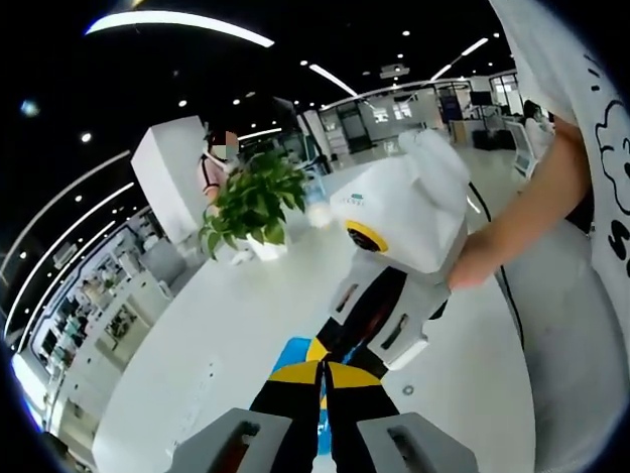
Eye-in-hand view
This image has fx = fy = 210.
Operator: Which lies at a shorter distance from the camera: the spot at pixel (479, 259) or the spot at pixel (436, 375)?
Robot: spot at pixel (479, 259)
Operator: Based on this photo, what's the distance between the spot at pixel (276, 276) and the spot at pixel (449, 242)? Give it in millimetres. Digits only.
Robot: 574
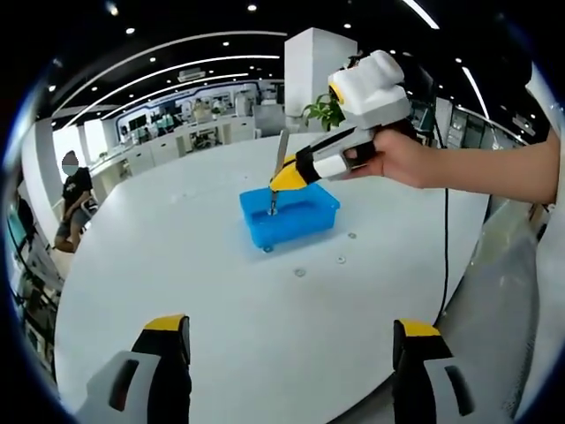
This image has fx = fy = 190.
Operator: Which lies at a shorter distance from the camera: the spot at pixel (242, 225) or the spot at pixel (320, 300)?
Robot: spot at pixel (320, 300)
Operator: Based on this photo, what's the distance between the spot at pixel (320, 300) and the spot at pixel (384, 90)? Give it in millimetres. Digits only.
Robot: 263
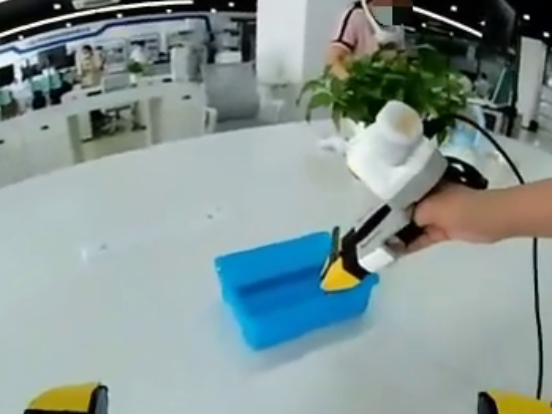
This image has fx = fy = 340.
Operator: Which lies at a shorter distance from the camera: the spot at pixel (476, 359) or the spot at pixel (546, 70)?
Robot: spot at pixel (476, 359)
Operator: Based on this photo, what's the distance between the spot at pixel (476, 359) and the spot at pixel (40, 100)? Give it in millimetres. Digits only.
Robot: 5353
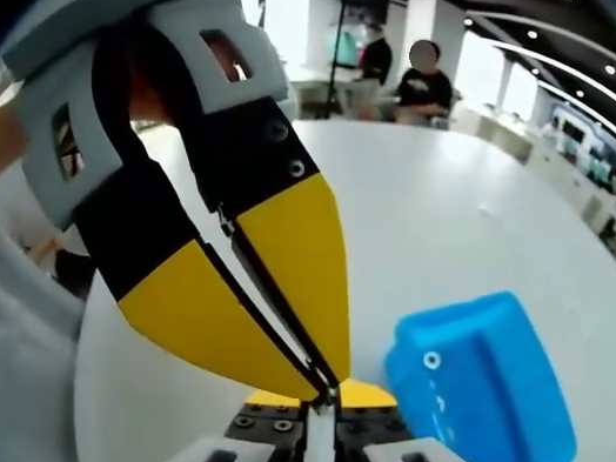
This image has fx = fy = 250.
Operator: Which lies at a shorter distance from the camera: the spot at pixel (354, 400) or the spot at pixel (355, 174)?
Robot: spot at pixel (354, 400)
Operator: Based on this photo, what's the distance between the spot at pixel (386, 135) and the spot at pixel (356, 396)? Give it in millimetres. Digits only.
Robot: 627
